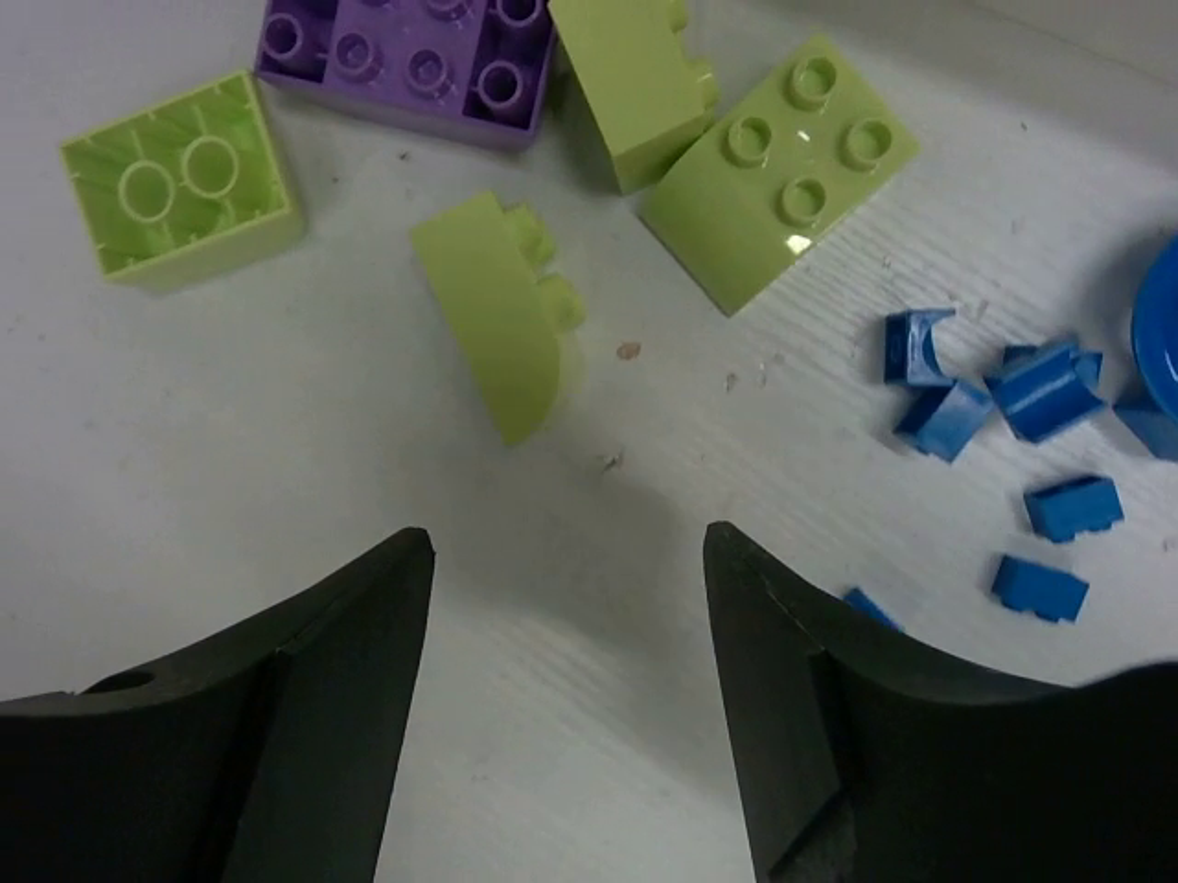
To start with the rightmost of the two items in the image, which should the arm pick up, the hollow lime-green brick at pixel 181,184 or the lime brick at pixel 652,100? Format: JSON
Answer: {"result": "the lime brick"}
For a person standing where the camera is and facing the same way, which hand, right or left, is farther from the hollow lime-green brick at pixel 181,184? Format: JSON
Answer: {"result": "right"}
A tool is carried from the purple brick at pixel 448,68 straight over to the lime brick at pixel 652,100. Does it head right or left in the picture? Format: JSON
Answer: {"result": "right"}
